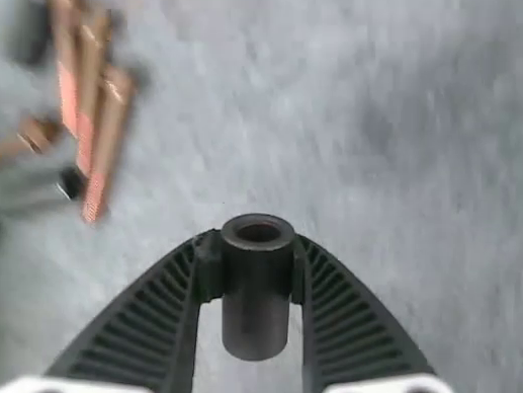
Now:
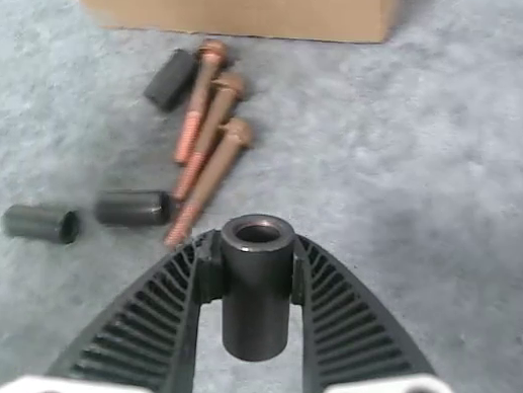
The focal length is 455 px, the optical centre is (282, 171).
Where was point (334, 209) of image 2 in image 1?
[244, 143]
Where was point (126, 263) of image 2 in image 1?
[53, 244]
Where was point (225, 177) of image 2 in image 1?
[124, 133]
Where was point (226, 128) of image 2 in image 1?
[106, 83]
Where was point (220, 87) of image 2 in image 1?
[84, 33]
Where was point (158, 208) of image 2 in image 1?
[63, 188]
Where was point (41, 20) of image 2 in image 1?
out of view
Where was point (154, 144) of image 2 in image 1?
[34, 112]
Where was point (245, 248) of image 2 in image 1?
moved
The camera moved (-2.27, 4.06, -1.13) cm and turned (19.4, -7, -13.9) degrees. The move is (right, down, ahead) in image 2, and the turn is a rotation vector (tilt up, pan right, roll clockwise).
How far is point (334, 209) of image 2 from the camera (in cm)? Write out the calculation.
In image 1: (244, 143)
Lens distortion: small
With the camera's turn undone = (244, 143) rotated by (-19.4, 7, 13.9) degrees = (288, 297)
Shift in y = 297 - 209 = 88 px
Pixels from centre = 297 - 171 = 126 px
Depth = (focal length * move down - pixels from centre * move ahead) / shift = (455 * 4.06 - 126 * (-1.13)) / 88 = (1847.3 - (-142.38)) / 88 = 1989.68 / 88 = 22.6 cm
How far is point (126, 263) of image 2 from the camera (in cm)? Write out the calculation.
In image 1: (53, 244)
Lens distortion: small
With the camera's turn undone = (53, 244) rotated by (-19.4, 7, 13.9) degrees = (71, 351)
Shift in y = 351 - 263 = 88 px
Pixels from centre = 351 - 171 = 180 px
Depth = (focal length * move down - pixels from centre * move ahead) / shift = (455 * 4.06 - 180 * (-1.13)) / 88 = (1847.3 - (-203.4)) / 88 = 2050.7 / 88 = 23.3 cm
